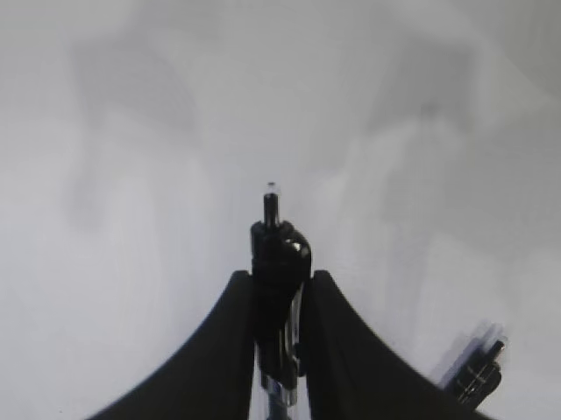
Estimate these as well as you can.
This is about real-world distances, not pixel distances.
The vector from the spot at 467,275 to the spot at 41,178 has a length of 190 mm.
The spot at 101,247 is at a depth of 195 mm.
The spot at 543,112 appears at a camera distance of 171 mm.
